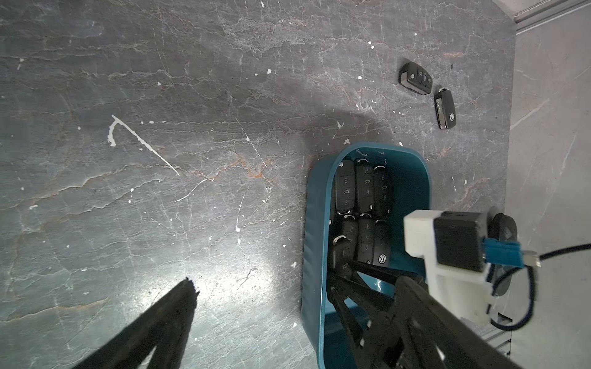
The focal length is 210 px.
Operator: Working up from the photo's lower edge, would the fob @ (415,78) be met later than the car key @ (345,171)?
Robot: Yes.
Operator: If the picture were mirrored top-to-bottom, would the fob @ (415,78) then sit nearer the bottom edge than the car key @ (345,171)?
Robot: Yes.
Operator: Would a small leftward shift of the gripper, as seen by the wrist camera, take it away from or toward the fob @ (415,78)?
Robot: Away from.
